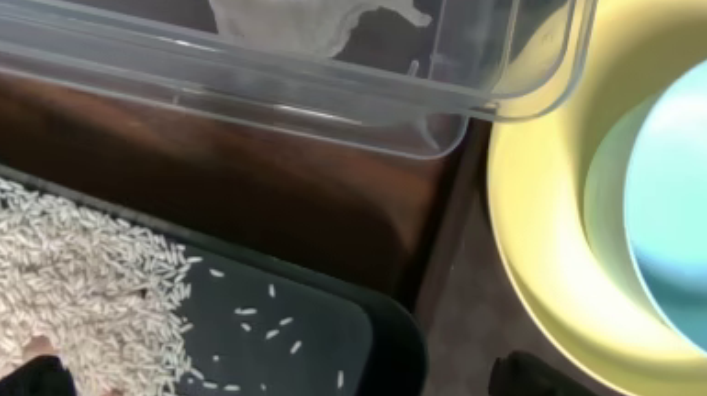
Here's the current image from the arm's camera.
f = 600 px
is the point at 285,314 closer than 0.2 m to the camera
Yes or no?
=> No
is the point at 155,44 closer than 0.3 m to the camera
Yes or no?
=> Yes
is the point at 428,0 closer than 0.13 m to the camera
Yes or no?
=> No
